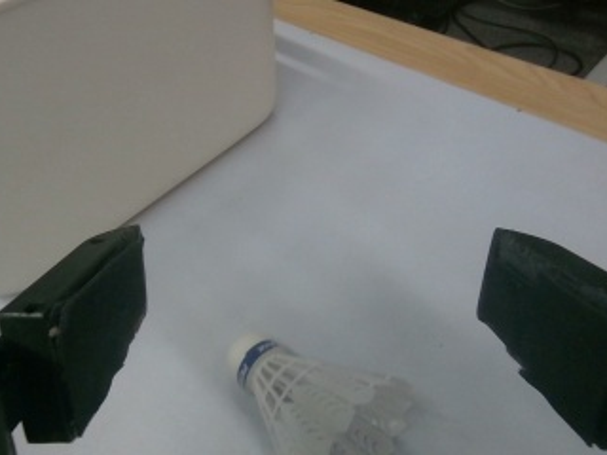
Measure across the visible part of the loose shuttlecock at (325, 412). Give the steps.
Actual span: about 7.3 cm
Edge pixels: (243, 387), (398, 435)
Span in the image = sqrt((398 - 243)^2 + (435 - 387)^2) = 162 px
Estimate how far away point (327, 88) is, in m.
0.340
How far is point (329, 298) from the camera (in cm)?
22.9
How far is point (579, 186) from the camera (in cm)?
25.8
